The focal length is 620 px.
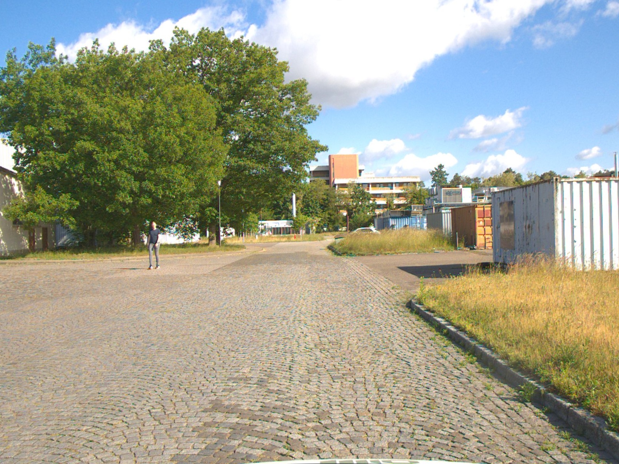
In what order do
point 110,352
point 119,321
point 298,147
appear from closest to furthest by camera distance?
point 110,352, point 119,321, point 298,147

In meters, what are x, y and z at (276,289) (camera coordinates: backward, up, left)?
(-15.96, -1.39, 0.85)

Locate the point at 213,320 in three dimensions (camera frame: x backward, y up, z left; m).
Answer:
(-10.76, -1.44, 1.63)

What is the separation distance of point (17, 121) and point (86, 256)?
8901 mm

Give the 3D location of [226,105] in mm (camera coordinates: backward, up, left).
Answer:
(-49471, 9469, 6505)

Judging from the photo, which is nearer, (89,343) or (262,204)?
(89,343)

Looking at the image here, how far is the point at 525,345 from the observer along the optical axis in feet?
23.2

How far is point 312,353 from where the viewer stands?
25.7ft

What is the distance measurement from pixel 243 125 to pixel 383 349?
43177mm

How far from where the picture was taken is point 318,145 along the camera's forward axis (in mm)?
50808

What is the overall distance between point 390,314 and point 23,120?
3512cm

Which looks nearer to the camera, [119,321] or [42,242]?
[119,321]

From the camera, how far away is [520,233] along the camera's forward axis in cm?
1937

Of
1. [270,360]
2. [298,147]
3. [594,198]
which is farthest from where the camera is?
[298,147]

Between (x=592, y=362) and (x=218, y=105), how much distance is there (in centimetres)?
4639

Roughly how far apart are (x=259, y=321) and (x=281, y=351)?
2.74 m

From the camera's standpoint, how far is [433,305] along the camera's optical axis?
11250mm

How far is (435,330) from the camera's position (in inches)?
380

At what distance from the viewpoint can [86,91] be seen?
141 ft

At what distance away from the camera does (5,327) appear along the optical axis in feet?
36.8

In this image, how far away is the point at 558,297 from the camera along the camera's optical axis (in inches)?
357

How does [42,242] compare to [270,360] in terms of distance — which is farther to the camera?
[42,242]

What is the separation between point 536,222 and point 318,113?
37.2m
